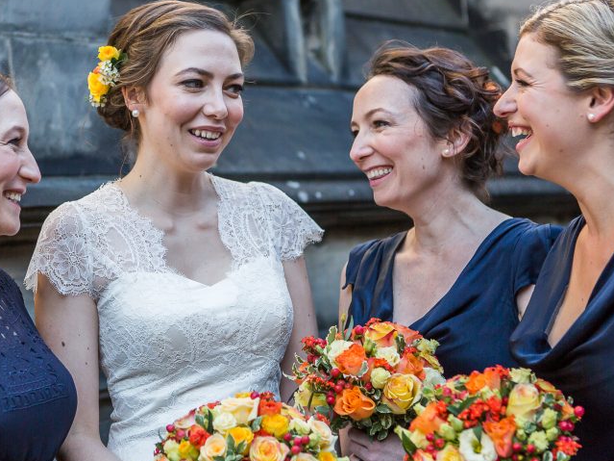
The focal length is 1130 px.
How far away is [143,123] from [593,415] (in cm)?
177

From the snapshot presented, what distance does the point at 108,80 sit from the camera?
3914 millimetres

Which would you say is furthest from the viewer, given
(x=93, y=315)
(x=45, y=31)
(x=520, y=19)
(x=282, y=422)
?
(x=520, y=19)

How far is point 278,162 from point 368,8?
8.24ft

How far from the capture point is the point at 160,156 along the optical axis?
3790mm

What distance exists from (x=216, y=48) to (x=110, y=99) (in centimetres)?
48

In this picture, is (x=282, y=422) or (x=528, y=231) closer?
(x=282, y=422)

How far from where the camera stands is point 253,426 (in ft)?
9.46

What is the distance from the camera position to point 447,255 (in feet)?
12.9

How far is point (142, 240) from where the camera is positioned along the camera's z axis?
3.66m

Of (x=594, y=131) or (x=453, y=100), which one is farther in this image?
(x=453, y=100)

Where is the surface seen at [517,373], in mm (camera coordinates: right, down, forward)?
(524, 358, 2862)

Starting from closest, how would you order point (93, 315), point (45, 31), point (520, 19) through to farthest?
point (93, 315) < point (45, 31) < point (520, 19)

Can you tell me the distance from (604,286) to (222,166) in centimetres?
329

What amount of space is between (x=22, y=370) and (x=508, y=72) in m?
6.39

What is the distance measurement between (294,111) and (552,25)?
3944 mm

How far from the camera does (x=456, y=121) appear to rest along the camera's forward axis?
401 cm

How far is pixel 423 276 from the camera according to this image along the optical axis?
3936mm

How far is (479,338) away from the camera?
145 inches

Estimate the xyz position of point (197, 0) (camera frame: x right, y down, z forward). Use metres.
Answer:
(-0.69, -1.45, 7.12)

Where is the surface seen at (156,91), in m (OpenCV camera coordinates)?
(-0.50, -0.46, 3.75)

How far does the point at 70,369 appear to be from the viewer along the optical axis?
3481 mm
